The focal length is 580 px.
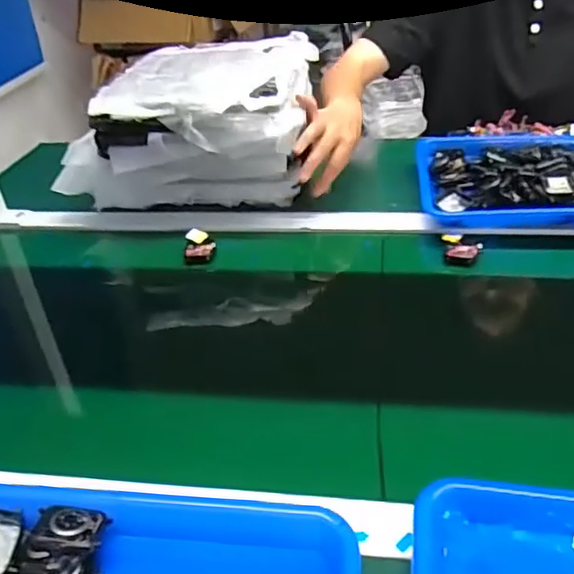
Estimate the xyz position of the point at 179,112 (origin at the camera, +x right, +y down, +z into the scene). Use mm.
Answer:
(-128, -209, 688)

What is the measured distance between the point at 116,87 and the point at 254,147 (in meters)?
0.18

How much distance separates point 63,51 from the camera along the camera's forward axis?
6.015 ft

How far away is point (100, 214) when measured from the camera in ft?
2.60

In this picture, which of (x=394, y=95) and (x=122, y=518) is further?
(x=394, y=95)

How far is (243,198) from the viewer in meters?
0.78

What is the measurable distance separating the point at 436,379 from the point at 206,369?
2.125ft

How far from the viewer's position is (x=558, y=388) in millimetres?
1308

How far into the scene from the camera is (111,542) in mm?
385

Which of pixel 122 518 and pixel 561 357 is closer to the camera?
pixel 122 518

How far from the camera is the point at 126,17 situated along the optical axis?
5.916ft

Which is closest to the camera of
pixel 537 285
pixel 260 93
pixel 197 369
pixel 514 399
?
pixel 260 93

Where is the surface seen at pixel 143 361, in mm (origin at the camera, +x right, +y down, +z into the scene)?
(-403, 208, 1616)

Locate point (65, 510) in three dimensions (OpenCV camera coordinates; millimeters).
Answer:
(-149, 151, 387)

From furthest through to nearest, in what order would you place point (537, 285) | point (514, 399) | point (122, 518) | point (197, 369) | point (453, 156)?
1. point (197, 369)
2. point (514, 399)
3. point (537, 285)
4. point (453, 156)
5. point (122, 518)

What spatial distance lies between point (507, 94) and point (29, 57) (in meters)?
1.47

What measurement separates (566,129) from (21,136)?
154.6 centimetres

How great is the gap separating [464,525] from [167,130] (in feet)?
1.78

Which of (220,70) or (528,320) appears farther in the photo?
(528,320)

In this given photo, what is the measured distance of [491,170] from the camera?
73.8 centimetres

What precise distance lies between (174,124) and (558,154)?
49.0cm

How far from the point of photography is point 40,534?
14.30 inches

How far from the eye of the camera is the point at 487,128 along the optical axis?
911 millimetres
